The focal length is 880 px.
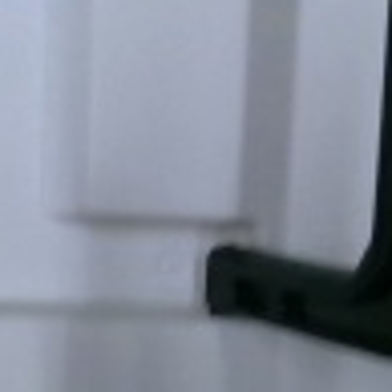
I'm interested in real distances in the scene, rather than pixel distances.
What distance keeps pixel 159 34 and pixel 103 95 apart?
0.013 metres

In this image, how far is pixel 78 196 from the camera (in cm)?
13.7

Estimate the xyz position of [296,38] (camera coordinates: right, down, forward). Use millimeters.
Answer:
(16, -25, 141)

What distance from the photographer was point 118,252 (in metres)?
0.139

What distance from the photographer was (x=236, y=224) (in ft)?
0.462

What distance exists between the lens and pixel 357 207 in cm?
14.3

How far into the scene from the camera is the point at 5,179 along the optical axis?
0.136m

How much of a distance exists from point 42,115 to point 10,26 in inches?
0.56

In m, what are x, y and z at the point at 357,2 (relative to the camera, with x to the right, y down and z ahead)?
(0.025, -0.031, 0.142)

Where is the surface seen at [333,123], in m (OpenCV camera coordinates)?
(0.022, -0.012, 0.142)

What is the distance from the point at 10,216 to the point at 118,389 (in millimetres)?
33

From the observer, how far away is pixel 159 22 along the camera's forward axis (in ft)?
0.451

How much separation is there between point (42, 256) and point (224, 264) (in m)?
0.029

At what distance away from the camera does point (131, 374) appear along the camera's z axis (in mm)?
140

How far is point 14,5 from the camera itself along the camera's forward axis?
0.441 feet

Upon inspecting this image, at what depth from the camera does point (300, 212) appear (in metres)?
0.142
